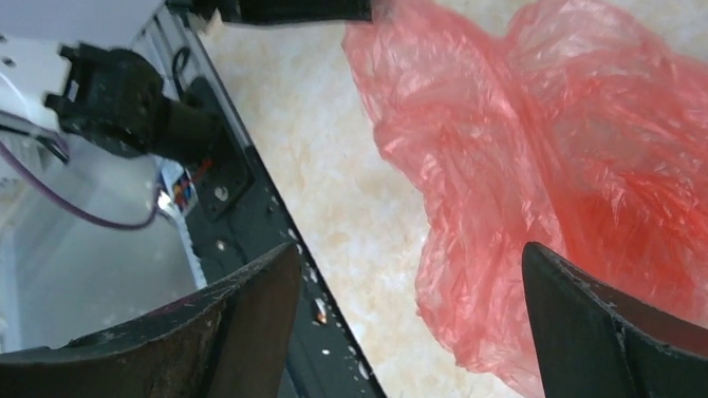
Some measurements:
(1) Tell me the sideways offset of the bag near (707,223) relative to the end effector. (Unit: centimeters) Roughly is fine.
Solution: It's 15 centimeters right.
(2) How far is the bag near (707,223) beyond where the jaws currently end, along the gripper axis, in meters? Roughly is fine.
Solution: The bag near (707,223) is 0.06 meters ahead.
